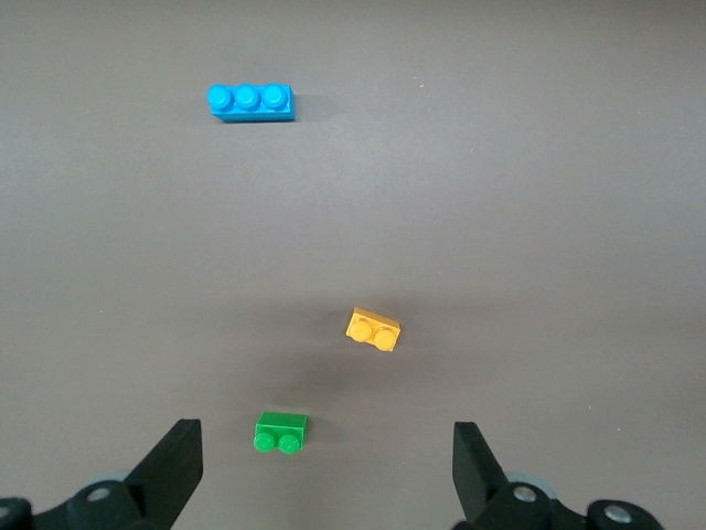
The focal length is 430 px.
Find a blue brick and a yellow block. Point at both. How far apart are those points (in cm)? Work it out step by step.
Blue brick: pixel (244, 102), depth ≈ 48.3 cm
Yellow block: pixel (371, 328), depth ≈ 52.0 cm
Gap in the image plane ≈ 29.9 cm
Depth gap = 52.0 - 48.3 = 3.7 cm
Distance = √(gap in the image plane² + depth gap²) = √(29.9² + 3.7²) = 30.1 cm
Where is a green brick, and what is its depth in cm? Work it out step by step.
Position in the image: (278, 430)
Opposite edges: (255, 430), (304, 435)
Size in pixels = √((304 - 255)² + (435 - 430)²) = 49 px
Physical size ≈ 6.4 cm
Distance from the camera = focal length · physical size / size in pixels = 430 · 6.4 / 49 = 56.2 cm
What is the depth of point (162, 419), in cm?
58.7
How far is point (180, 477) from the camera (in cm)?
13.1
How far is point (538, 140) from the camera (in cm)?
53.7
